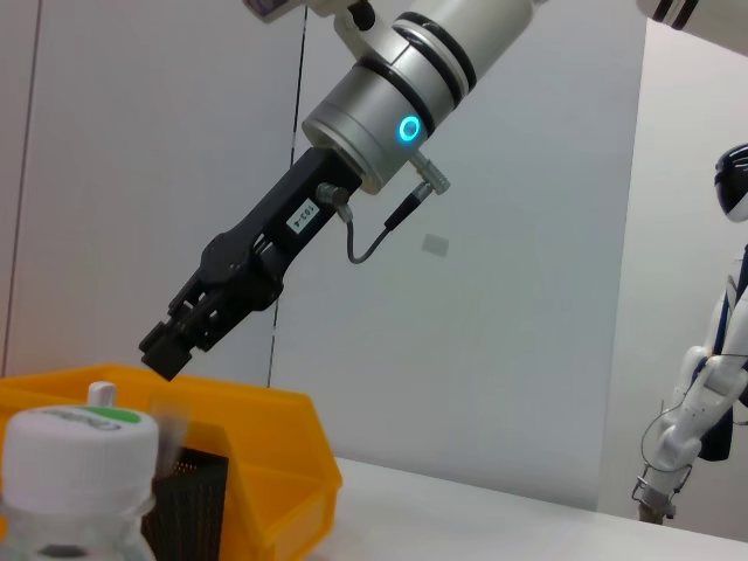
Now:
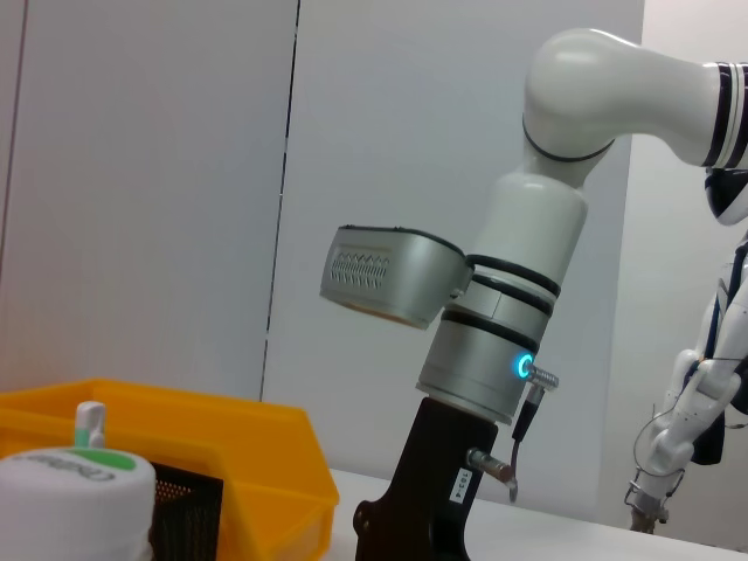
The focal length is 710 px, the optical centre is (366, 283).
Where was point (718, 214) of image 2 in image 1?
[727, 210]
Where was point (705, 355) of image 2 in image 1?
[713, 352]
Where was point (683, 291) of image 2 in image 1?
[692, 288]
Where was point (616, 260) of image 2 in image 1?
[619, 252]
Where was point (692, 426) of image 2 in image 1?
[700, 421]
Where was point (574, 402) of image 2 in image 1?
[576, 393]
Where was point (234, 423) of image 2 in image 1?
[240, 408]
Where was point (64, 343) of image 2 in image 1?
[76, 329]
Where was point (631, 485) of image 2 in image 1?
[639, 481]
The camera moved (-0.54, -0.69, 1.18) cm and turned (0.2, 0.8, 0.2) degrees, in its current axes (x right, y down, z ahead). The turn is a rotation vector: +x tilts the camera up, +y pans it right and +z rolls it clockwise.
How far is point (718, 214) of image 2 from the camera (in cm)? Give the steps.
Same point in image 1: (727, 210)
Lens distortion: small
Without the rotation = (727, 210) rotated by (-0.2, -0.8, -0.2) degrees = (714, 212)
Shift in x = 714 − 718 = -4 px, too small to triangulate
Depth ≈ 186.7 cm
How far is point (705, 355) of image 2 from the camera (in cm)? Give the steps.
Same point in image 1: (713, 352)
Lens distortion: small
Without the rotation = (713, 352) rotated by (-0.2, -0.8, -0.2) degrees = (701, 353)
Shift in x = 701 − 705 = -4 px, too small to triangulate
Depth ≈ 189.3 cm
